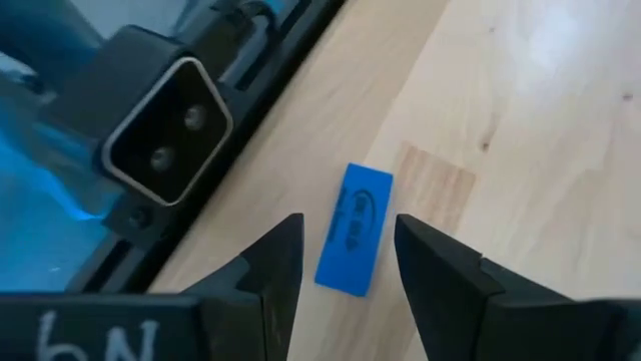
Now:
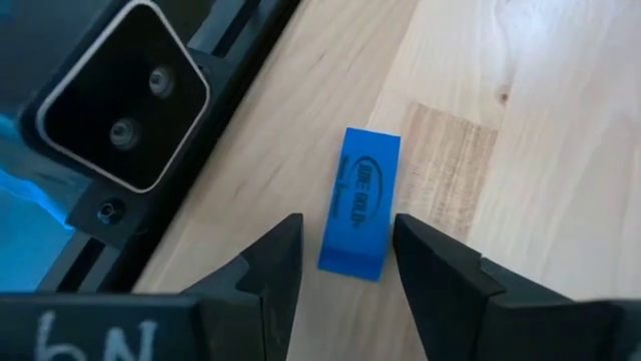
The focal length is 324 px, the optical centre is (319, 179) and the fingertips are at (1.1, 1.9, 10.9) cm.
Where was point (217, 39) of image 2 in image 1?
[241, 73]
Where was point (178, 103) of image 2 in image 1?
[205, 133]
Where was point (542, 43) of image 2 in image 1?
[524, 102]
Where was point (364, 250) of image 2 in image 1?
[355, 269]
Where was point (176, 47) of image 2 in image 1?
[209, 92]
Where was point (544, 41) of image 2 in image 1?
[526, 100]
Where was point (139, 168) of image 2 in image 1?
[168, 185]
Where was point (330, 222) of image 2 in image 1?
[327, 244]
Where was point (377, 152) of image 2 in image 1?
[372, 187]
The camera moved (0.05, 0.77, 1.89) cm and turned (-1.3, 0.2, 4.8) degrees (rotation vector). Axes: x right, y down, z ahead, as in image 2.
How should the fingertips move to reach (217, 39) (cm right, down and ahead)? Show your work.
Match in image 1: (241, 73)
Lens distortion: small
Without the rotation = (241, 73) rotated by (1.3, -0.2, -4.8) degrees = (230, 72)
Disparity in y = 72 − 39 = 33 px
Pixels from centre = 72 − 179 = -107 px
Depth = (focal length × move down − pixels from centre × move ahead) / disparity = (324 × 0.77 − (-107) × 1.89) / 33 = (249.48 − (-202.23)) / 33 = 451.71 / 33 = 13.7 cm
Right of the camera = (x − centre x) × depth / focal length = (217 − 319) × 13.7 / 324 = -4.3 cm
Down from the camera = (y − centre y) × depth / focal length = (39 − 179) × 13.7 / 324 = -5.9 cm
Offset = (right, down, depth) − fingertips = (-4.3, -5.9, 13.7) − (1.1, 1.9, 10.9) = (-5.4, -7.8, 2.8) cm
If I closed now, would that point be between the fingertips? no
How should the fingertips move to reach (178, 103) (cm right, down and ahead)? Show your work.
Match in image 1: (205, 133)
Lens distortion: small
Without the rotation = (205, 133) rotated by (1.3, -0.2, -4.8) degrees = (200, 135)
Disparity in y = 135 − 103 = 32 px
Pixels from centre = 135 − 179 = -44 px
Depth = (focal length × move down − pixels from centre × move ahead) / disparity = (324 × 0.77 − (-44) × 1.89) / 32 = (249.48 − (-83.16)) / 32 = 332.64 / 32 = 10.4 cm
Right of the camera = (x − centre x) × depth / focal length = (178 − 319) × 10.4 / 324 = -4.5 cm
Down from the camera = (y − centre y) × depth / focal length = (103 − 179) × 10.4 / 324 = -2.4 cm
Offset = (right, down, depth) − fingertips = (-4.5, -2.4, 10.4) − (1.1, 1.9, 10.9) = (-5.6, -4.3, -0.5) cm
If I closed now, would that point be between the fingertips? no
